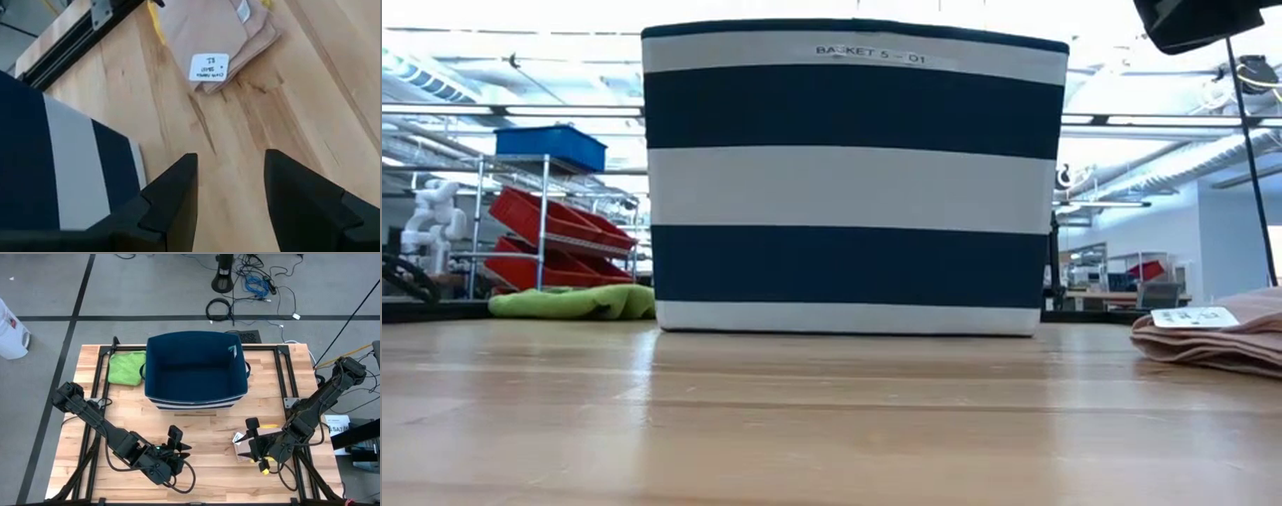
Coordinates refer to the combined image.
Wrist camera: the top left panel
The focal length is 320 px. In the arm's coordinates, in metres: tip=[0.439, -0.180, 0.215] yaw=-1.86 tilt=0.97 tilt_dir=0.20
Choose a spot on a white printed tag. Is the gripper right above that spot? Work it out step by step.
White printed tag: pixel (208, 67)
Going straight down, the gripper lands at: (364, 227)
Gap right in the picture: about -0.131 m
Gap up in the picture: about 0.192 m
Picture right, in the arm's axes = (cos(yaw), sin(yaw)) = (cos(-1.86), sin(-1.86)) = (-0.285, -0.958)
Picture up, in the arm's axes = (-sin(yaw), cos(yaw)) = (0.958, -0.285)
Move = gap right * picture right + gap up * picture up = -0.131 * (-0.285, -0.958) + 0.192 * (0.958, -0.285) = (0.221, 0.071) m
New position = tip + move = (0.439, -0.180) + (0.221, 0.071) = (0.660, -0.109) m
Distance to move = sqrt(0.221^2 + 0.071^2) = 0.232 m
Lined up (within 0.02 m)? 0.232 >= 0.02, so no
